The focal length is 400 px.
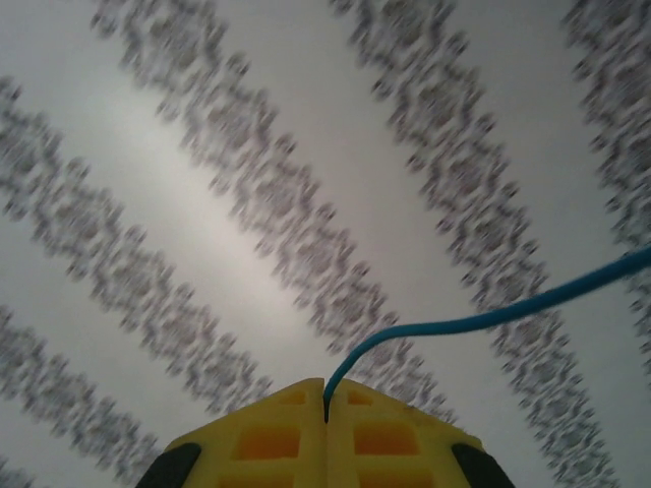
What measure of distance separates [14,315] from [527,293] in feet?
1.443

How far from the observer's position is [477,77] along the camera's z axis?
0.916 ft

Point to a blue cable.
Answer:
(488, 321)

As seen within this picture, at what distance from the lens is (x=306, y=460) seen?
62 mm

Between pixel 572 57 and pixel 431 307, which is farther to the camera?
pixel 431 307

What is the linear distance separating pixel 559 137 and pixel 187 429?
42.2cm

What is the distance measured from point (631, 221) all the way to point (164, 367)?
0.429 metres

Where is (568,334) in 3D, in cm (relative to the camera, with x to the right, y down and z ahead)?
(23.8, 8.5, 38.9)

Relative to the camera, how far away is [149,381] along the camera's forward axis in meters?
0.365

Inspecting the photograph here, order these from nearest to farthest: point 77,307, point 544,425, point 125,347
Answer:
point 77,307
point 125,347
point 544,425

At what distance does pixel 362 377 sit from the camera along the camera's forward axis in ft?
1.269

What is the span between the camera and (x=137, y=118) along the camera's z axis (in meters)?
0.269

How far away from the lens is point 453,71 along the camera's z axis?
276 millimetres

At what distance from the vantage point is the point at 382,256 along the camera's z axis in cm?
33.3

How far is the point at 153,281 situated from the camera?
1.056 feet

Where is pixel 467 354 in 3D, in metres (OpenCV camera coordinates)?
(0.137, 0.103, 0.387)

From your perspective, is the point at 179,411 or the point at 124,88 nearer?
the point at 124,88
